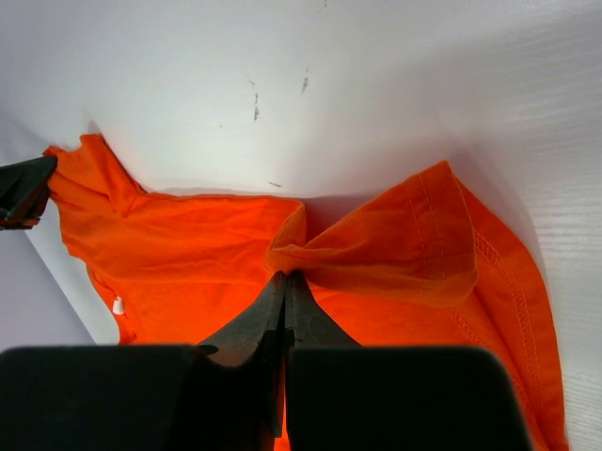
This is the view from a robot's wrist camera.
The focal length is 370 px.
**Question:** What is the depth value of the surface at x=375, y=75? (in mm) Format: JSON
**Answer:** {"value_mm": 194}

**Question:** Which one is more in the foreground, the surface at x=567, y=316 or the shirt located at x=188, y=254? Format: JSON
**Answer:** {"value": "surface at x=567, y=316"}

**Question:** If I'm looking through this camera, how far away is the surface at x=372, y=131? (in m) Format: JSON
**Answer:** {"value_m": 0.209}

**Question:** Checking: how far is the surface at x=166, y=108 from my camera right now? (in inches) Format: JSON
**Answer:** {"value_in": 11.8}

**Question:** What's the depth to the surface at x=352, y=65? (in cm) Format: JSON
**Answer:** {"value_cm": 19.9}

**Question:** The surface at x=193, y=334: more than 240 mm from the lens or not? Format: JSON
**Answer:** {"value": true}

